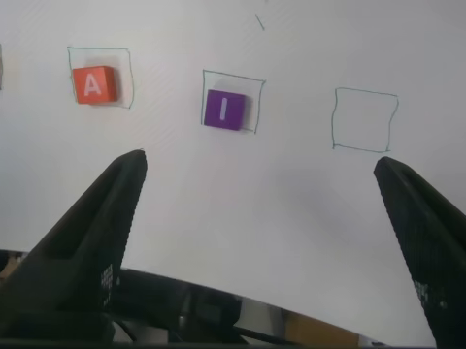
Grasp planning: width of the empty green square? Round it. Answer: 5 cm
